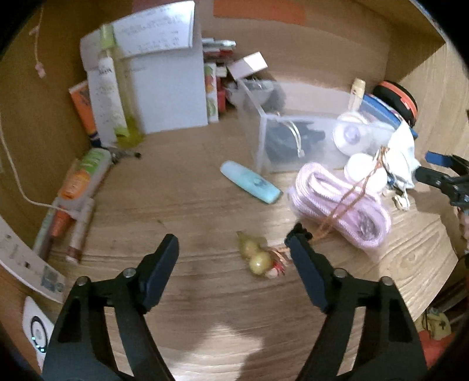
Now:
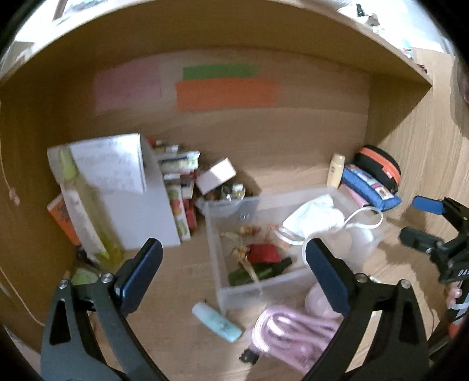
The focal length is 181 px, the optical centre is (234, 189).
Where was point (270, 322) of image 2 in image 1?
[312, 180]
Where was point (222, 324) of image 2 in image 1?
[257, 179]
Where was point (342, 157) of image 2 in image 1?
[363, 82]
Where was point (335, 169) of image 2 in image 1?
[356, 92]
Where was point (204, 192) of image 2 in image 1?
[235, 78]
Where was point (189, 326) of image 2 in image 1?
[216, 189]
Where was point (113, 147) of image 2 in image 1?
[165, 12]
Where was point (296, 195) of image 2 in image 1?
[323, 92]
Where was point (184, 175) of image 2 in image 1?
[223, 52]
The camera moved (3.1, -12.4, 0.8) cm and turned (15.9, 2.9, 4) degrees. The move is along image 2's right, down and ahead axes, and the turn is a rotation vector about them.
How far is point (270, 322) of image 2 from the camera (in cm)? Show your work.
Match in image 1: (312, 180)
Lens distortion: too large to triangulate
Estimated depth ≈ 16.9 cm
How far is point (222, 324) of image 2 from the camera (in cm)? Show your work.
Match in image 1: (257, 179)
Lens distortion: too large to triangulate
Estimated depth ≈ 17.5 cm
